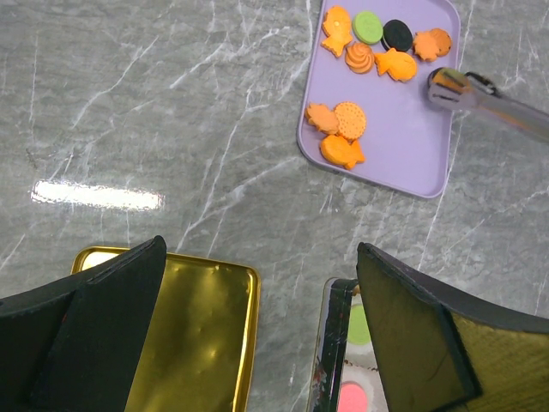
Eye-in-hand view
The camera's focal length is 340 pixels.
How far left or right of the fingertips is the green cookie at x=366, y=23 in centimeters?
12.4 centimeters right

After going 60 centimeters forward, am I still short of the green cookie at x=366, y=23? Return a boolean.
False

